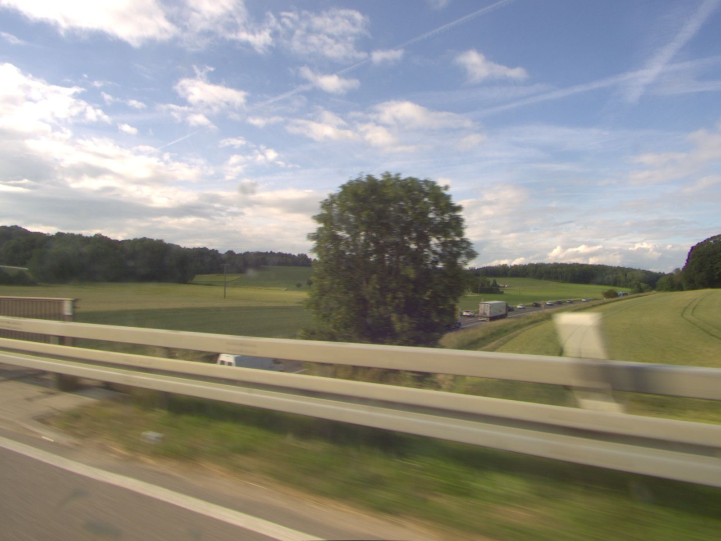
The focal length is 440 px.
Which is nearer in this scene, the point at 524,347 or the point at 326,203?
the point at 326,203

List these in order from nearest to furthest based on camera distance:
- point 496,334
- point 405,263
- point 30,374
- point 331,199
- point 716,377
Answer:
point 30,374
point 405,263
point 331,199
point 716,377
point 496,334

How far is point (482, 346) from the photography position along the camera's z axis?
54918 mm

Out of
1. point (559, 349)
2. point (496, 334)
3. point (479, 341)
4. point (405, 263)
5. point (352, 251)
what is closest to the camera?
point (405, 263)

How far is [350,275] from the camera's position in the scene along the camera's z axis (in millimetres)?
29148

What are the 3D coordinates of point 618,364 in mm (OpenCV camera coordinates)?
(21953, 7643, 37732)

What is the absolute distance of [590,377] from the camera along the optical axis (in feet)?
109

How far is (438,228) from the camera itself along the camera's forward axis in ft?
80.1

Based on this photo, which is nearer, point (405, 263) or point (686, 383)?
point (405, 263)

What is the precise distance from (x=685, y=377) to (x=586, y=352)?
1331 cm

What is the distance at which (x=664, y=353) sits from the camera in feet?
137

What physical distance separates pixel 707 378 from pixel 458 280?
68.3 feet

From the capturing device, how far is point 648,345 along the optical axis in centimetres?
4740

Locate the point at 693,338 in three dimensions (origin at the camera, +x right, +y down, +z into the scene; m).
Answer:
(38.30, 7.53, 51.24)

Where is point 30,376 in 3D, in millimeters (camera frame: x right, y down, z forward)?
(-4443, 1370, 5890)

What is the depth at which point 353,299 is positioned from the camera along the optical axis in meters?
25.6

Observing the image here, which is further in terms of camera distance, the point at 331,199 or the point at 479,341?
the point at 479,341

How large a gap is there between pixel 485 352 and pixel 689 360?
18.3 metres

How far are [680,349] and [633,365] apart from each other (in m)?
10.7

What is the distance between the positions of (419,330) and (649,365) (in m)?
24.8

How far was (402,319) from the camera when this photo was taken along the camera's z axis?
1017 inches

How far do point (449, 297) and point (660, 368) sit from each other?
23.1 metres

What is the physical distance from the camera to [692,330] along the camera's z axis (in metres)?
60.0
